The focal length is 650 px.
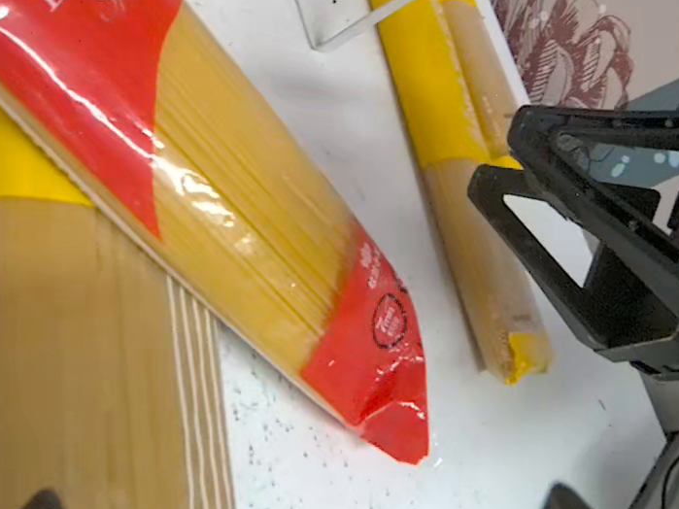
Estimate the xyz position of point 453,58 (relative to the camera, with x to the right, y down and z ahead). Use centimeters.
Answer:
(8.3, -13.6, 47.2)

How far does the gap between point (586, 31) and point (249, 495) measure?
0.645m

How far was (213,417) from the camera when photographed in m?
0.218

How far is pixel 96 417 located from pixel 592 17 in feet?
2.288

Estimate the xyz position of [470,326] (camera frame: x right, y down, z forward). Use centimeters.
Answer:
(7.8, 3.8, 41.6)

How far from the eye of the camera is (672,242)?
205 millimetres

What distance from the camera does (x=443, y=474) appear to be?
0.346 m

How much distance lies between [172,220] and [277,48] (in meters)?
0.172

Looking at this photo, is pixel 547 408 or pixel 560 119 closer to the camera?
pixel 560 119

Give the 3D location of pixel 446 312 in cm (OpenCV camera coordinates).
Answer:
(6.1, 2.8, 40.0)

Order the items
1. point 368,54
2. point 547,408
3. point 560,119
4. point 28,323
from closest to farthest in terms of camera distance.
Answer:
point 28,323 → point 560,119 → point 368,54 → point 547,408

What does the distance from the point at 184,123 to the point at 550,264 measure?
0.528ft

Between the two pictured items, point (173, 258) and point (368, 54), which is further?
point (368, 54)

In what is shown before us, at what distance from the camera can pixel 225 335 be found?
0.841ft

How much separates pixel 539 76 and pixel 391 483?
1.868ft

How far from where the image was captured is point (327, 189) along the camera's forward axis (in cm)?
26.6

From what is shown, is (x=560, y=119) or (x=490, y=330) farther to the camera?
(x=490, y=330)

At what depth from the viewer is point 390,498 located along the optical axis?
1.006ft

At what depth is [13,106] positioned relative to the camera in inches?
6.65

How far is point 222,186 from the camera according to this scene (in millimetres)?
211

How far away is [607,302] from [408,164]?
0.571 ft

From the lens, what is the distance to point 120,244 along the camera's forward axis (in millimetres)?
200

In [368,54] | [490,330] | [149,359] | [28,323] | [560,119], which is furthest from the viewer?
[368,54]
